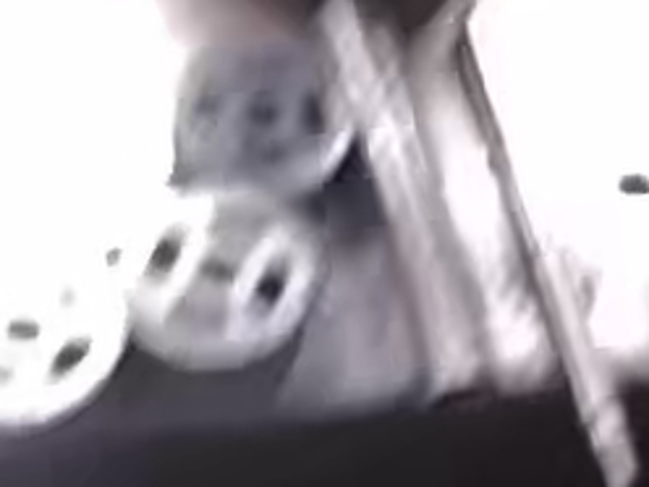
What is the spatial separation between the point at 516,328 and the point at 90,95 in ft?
0.572

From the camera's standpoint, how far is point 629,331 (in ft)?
1.730

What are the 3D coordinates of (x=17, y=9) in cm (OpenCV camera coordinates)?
(-10.0, -7.7, 62.3)

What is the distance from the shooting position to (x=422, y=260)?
1.726 feet

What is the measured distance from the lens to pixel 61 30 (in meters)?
0.624

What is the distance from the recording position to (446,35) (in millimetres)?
579

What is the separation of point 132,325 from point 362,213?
79 mm

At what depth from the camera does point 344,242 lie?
538 mm

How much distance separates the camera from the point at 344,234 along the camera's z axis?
539 millimetres

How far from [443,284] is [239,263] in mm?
57

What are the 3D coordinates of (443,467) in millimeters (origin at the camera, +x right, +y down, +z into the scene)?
(57, 108, 897)

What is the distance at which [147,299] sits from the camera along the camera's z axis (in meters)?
0.505

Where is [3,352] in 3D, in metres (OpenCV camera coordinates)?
(-0.083, 0.028, 0.496)

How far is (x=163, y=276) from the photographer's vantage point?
1.669ft

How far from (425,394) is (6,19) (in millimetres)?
207

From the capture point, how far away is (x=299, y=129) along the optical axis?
53.5 centimetres

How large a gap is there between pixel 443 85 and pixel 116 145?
109 mm
